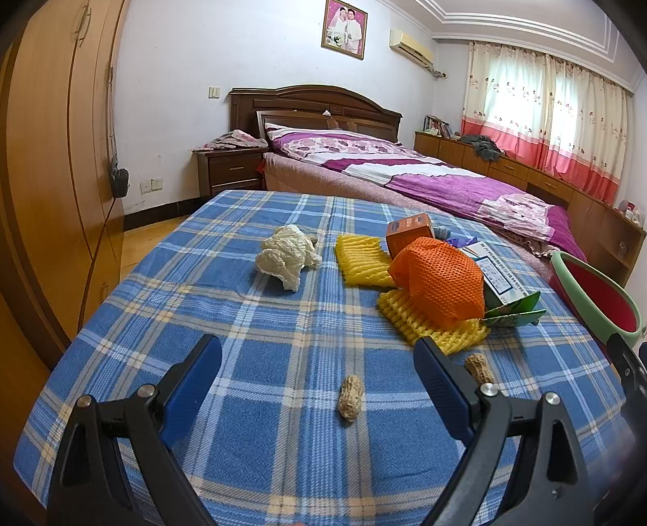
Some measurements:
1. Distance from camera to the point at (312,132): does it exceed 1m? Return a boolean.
True
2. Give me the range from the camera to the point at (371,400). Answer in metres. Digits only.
0.136
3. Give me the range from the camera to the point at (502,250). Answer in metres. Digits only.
0.372
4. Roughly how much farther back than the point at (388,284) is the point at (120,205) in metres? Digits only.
1.054
